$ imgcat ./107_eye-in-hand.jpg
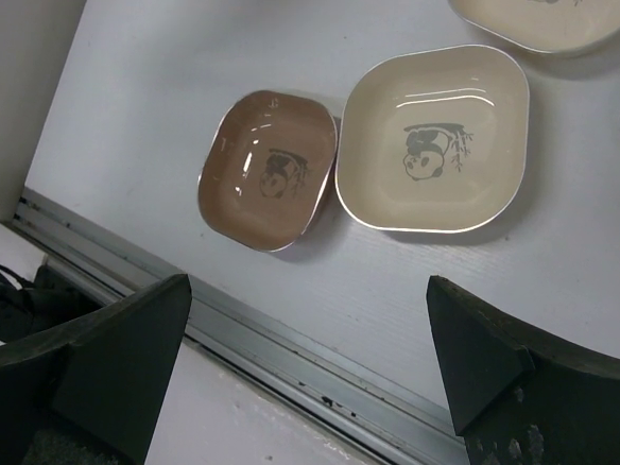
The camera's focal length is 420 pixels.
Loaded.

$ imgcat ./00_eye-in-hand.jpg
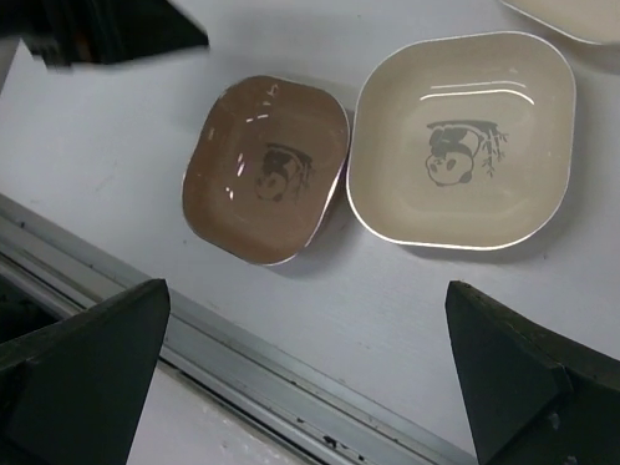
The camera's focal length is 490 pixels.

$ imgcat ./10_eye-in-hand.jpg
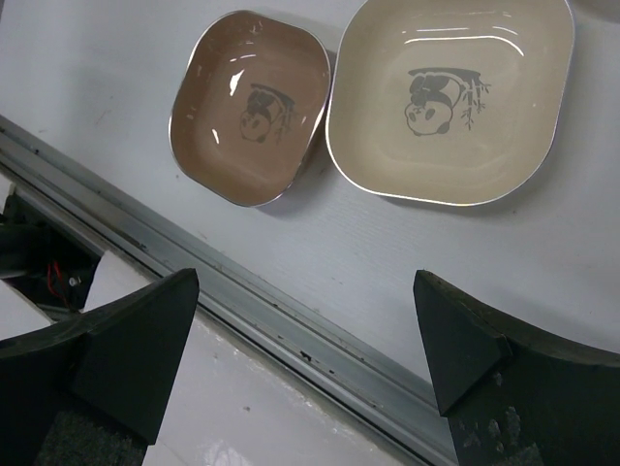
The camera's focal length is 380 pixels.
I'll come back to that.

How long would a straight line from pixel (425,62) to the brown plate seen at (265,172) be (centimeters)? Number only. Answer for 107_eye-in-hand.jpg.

18.2

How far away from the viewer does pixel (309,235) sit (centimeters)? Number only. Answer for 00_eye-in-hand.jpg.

38.1

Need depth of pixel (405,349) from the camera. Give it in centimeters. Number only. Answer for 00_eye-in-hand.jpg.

34.1

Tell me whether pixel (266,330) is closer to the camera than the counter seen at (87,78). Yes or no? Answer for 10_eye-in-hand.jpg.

yes

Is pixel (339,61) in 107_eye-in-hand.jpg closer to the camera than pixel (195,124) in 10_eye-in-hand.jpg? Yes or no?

no

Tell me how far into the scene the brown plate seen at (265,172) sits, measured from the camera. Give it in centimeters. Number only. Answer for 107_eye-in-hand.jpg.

42.5

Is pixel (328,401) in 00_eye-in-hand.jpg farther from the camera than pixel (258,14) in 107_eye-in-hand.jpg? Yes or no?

no

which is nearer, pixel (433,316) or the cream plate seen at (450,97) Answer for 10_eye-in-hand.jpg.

pixel (433,316)

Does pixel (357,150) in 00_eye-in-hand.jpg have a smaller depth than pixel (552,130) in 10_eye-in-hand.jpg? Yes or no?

no

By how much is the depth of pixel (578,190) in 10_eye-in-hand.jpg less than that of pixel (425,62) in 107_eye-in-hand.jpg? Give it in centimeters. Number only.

9.9

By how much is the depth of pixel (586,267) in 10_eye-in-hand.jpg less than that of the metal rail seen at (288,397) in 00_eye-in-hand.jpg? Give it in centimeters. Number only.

15.1

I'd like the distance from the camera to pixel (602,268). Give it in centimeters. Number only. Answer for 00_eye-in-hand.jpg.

29.0

